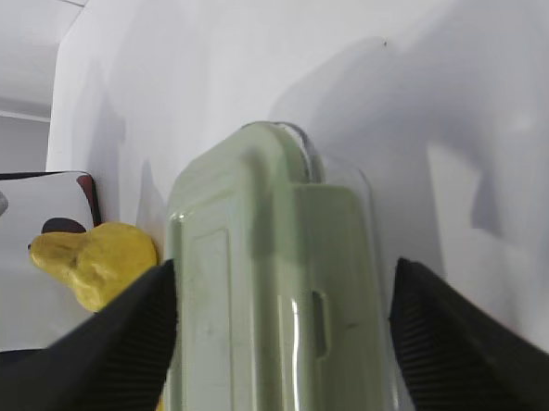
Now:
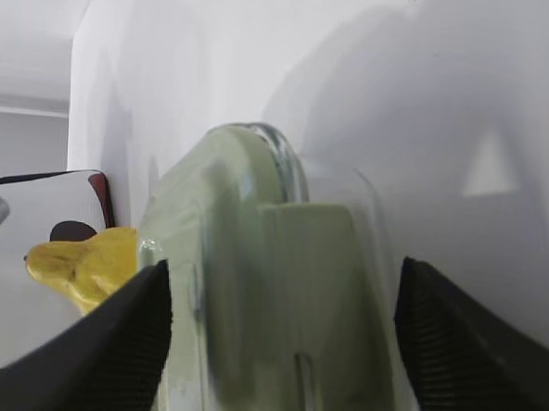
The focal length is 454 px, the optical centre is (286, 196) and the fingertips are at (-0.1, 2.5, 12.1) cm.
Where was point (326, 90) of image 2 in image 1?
[324, 103]
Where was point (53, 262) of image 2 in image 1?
[55, 250]
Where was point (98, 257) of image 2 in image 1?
[98, 247]
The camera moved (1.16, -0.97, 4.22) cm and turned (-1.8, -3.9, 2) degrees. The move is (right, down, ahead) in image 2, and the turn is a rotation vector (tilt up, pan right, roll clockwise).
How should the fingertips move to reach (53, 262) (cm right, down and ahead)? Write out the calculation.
In image 1: (55, 250)
Lens distortion: small
With the camera's turn undone = (55, 250) rotated by (1.8, 3.9, -2) degrees = (95, 241)
Disparity in x = 95 - 53 = 42 px
Pixels from centre = 95 - 286 = -191 px
Depth = (focal length × move right - pixels from centre × move ahead) / disparity = (454 × 1.16 - (-191) × 4.22) / 42 = (526.64 - (-806.02)) / 42 = 1332.66 / 42 = 31.7 cm
Right of the camera ≈ -16.1 cm
Down from the camera ≈ 4.6 cm
Offset = (right, down, depth) - fingertips = (-16.1, 4.6, 31.7) - (-0.1, 2.5, 12.1) = (-16.0, 2.1, 19.6) cm
Between the fingers? no
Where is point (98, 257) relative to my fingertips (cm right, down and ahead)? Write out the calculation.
In image 1: (98, 247)
Lens distortion: small
With the camera's turn undone = (98, 247) rotated by (1.8, 3.9, -2) degrees = (135, 237)
Disparity in x = 135 - 98 = 37 px
Pixels from centre = 135 - 286 = -151 px
Depth = (focal length × move right - pixels from centre × move ahead) / disparity = (454 × 1.16 - (-151) × 4.22) / 37 = (526.64 - (-637.22)) / 37 = 1163.86 / 37 = 31.5 cm
Right of the camera = (x - centre x) × depth / focal length = (98 - 286) × 31.5 / 454 = -13.0 cm
Down from the camera = (y - centre y) × depth / focal length = (257 - 196) × 31.5 / 454 = 4.2 cm
Offset = (right, down, depth) - fingertips = (-13.0, 4.2, 31.5) - (-0.1, 2.5, 12.1) = (-12.9, 1.7, 19.4) cm
Between the fingers? no
